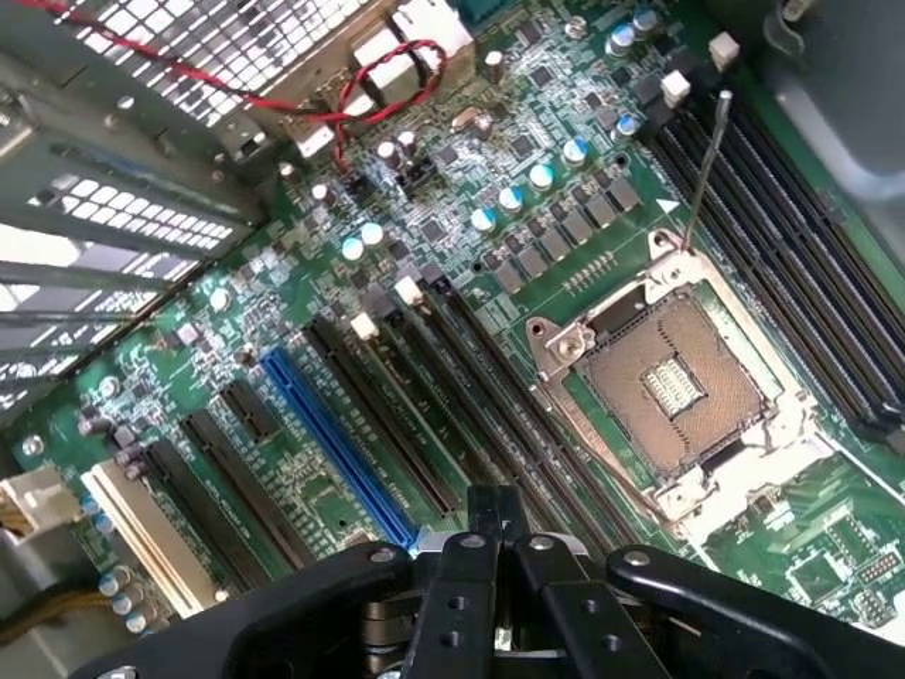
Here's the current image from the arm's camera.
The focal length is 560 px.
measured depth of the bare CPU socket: 0.209 metres.
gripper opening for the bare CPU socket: 0.049 metres.
